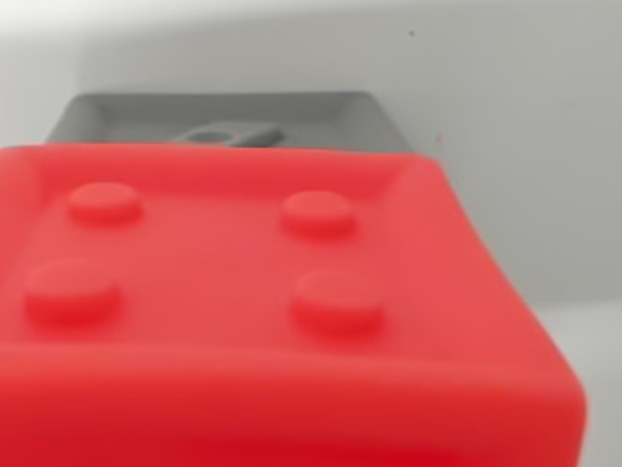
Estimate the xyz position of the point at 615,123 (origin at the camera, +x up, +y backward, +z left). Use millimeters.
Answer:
(20, -171, -54)

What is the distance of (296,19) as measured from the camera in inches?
6.30

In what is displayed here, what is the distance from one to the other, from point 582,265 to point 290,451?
12.3 centimetres

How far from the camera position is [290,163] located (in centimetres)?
10.1

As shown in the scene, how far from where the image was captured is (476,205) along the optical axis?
17.5 centimetres

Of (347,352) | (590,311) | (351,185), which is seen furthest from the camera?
(590,311)

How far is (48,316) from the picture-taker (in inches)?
2.80

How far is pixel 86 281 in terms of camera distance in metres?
0.073

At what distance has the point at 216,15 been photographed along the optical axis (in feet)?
0.520

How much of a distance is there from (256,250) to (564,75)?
10.0cm

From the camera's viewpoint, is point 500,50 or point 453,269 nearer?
point 453,269

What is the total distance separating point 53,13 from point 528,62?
8.4 centimetres

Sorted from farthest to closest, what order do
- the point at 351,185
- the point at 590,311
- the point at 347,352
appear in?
1. the point at 590,311
2. the point at 351,185
3. the point at 347,352

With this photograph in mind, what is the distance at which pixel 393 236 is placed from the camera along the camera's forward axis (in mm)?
91

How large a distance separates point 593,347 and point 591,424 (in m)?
0.017

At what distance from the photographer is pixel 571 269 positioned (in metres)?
0.181

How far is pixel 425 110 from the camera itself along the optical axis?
168 mm

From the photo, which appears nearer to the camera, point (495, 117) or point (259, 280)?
point (259, 280)

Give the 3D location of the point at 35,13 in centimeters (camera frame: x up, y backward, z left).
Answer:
(3.8, -15.6, 4.8)

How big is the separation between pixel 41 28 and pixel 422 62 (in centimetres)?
6.8

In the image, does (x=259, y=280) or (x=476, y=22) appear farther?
(x=476, y=22)

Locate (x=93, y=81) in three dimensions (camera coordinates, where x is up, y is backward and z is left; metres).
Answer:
(0.027, -0.161, 0.039)

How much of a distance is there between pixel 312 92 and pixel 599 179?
0.181 feet
